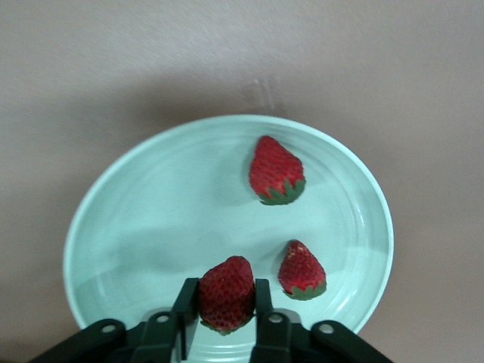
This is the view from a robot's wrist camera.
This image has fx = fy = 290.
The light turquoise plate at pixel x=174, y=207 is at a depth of 7 in.
